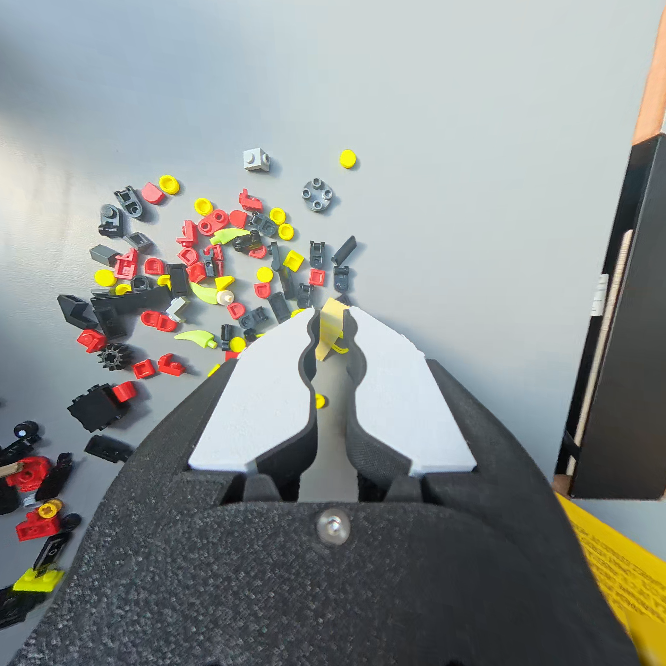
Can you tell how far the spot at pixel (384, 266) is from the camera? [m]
0.160 metres
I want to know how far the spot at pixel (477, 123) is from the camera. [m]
0.160 metres
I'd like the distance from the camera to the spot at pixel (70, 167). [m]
0.128 metres
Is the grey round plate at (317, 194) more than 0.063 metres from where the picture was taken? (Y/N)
Y
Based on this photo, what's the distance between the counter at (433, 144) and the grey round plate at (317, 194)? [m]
0.073 metres
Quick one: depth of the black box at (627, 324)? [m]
0.195 metres
